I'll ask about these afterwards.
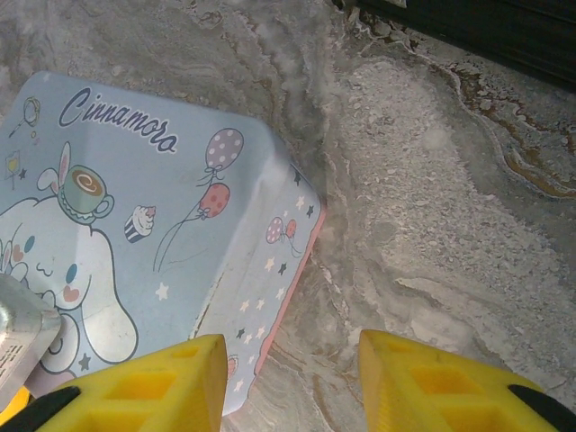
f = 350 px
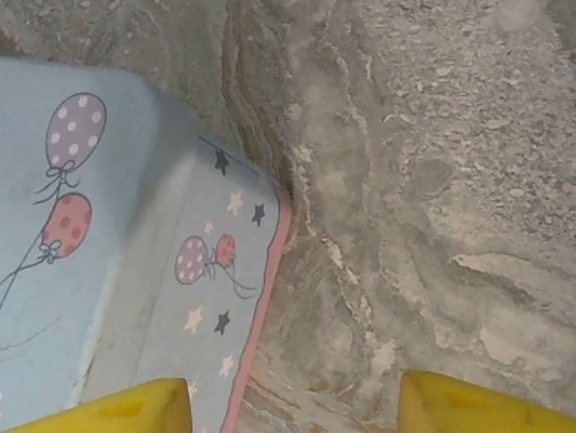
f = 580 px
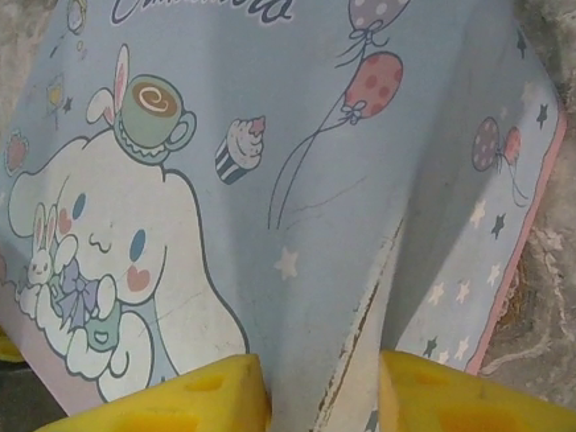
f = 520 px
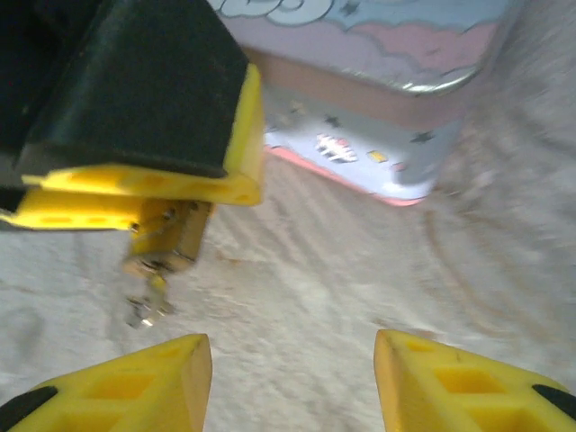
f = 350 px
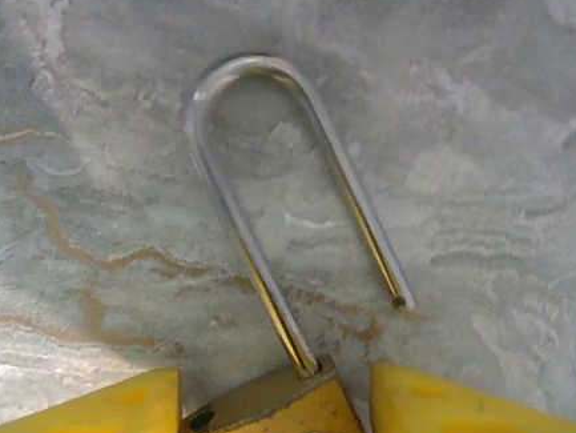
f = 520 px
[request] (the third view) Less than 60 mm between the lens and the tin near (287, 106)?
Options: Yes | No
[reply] No
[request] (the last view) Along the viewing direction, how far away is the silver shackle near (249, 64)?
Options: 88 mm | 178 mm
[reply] 88 mm
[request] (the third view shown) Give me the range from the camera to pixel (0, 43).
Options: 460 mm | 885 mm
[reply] 460 mm
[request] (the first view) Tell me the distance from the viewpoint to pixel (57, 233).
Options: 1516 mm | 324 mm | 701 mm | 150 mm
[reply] 150 mm
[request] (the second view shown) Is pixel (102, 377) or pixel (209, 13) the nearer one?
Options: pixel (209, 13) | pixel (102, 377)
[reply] pixel (102, 377)
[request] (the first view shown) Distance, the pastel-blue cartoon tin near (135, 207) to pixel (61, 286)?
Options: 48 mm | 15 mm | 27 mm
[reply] 48 mm
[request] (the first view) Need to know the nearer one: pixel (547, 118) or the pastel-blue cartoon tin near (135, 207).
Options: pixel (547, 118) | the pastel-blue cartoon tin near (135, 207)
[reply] the pastel-blue cartoon tin near (135, 207)
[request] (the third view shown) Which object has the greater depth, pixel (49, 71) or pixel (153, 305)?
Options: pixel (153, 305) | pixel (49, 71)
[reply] pixel (49, 71)
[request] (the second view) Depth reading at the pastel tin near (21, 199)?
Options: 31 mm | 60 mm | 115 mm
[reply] 115 mm
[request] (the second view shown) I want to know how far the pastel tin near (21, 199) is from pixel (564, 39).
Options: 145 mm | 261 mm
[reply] 145 mm
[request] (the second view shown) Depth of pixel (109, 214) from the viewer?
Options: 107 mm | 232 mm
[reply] 107 mm
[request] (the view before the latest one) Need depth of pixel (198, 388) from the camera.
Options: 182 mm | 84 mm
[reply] 84 mm
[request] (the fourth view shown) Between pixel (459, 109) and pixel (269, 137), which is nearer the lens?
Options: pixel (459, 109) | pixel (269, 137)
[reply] pixel (459, 109)
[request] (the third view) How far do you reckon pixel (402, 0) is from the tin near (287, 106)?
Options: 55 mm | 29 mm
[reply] 29 mm
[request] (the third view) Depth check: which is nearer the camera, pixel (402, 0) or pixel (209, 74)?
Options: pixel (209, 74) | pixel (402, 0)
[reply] pixel (402, 0)
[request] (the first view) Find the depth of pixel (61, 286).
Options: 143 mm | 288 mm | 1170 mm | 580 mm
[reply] 143 mm
